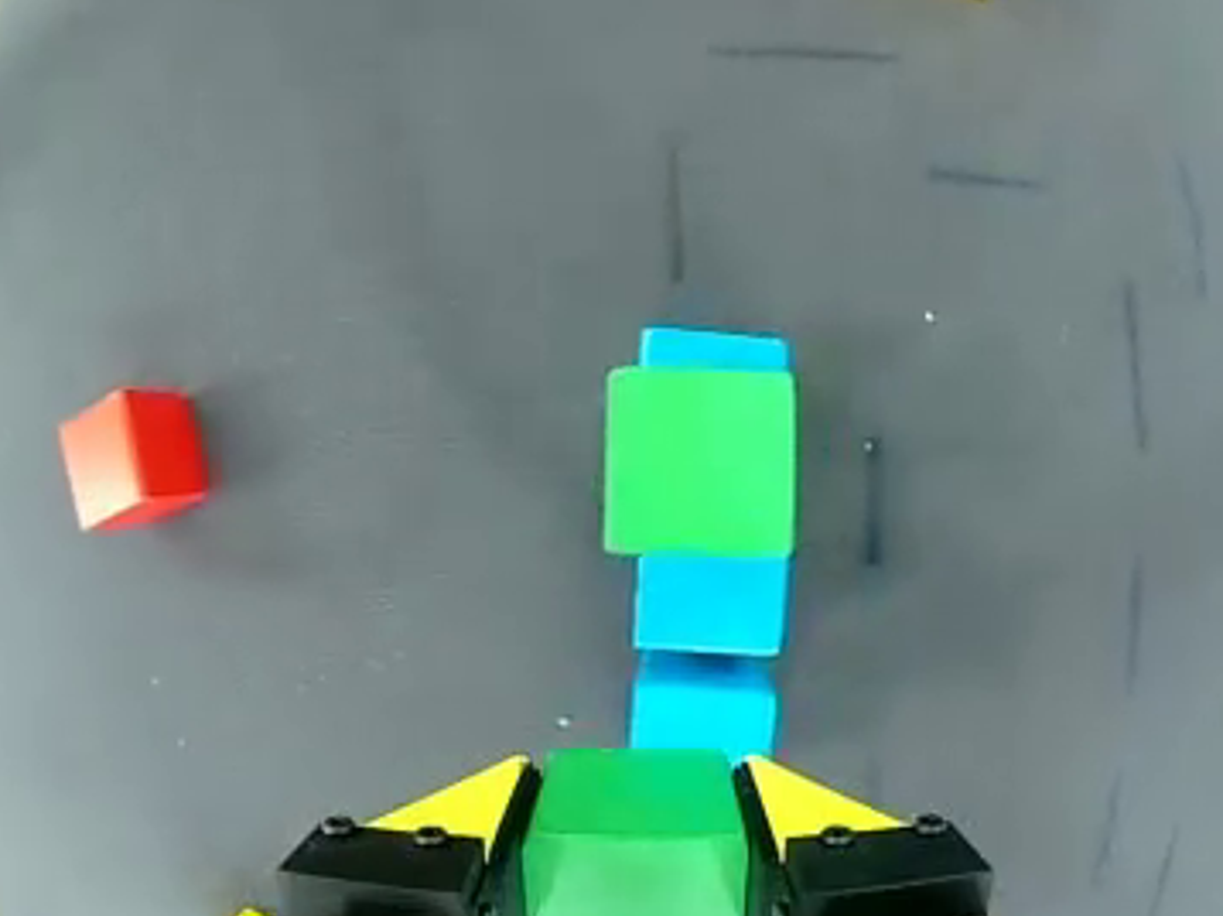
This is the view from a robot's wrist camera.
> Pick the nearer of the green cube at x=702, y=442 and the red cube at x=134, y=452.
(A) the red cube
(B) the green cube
B
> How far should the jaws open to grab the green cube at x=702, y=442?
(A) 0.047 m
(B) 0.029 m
B
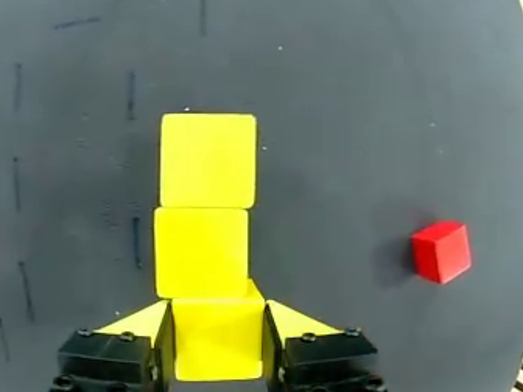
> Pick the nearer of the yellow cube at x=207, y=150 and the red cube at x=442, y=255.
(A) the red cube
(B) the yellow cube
B
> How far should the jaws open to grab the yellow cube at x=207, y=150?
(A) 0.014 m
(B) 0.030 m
B
